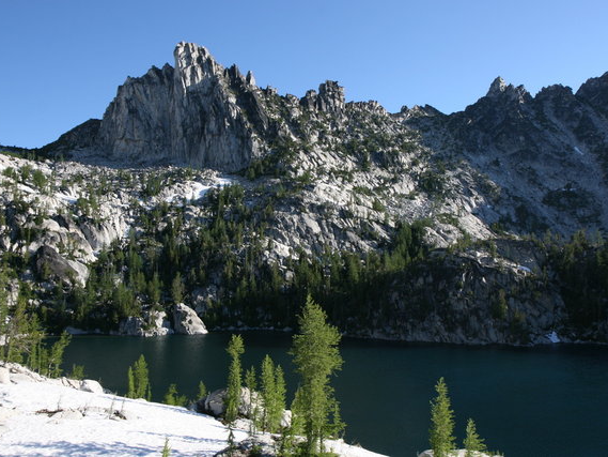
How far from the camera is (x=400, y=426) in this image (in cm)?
5429

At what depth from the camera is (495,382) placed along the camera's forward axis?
78.8 meters

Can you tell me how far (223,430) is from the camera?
36.1 m

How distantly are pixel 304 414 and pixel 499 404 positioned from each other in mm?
49449

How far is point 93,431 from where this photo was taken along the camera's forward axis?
29401mm

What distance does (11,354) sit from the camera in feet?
206

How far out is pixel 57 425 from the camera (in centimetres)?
2963

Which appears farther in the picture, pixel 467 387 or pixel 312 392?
pixel 467 387

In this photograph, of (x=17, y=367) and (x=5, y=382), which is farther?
(x=17, y=367)

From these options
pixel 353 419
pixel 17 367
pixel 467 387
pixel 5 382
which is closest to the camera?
pixel 5 382

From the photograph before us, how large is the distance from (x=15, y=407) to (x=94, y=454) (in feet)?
36.1

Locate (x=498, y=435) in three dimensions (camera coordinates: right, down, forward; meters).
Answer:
(23.18, 24.59, 52.35)

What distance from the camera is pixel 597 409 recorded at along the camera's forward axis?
6273 centimetres

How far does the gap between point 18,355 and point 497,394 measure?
72659mm

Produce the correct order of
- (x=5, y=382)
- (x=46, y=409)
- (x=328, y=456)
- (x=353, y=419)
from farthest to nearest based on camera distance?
(x=353, y=419)
(x=5, y=382)
(x=46, y=409)
(x=328, y=456)

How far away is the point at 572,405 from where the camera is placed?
213ft

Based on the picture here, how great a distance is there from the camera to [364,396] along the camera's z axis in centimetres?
6788

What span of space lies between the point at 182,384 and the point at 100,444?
4975 cm

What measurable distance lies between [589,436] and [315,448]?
43.0 meters

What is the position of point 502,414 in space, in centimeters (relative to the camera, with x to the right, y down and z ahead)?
(2722, 2548, 6015)

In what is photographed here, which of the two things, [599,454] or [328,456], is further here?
[599,454]

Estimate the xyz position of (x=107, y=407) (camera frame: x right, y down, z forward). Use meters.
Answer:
(-16.61, 15.12, 37.56)

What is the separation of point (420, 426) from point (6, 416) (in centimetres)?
4374
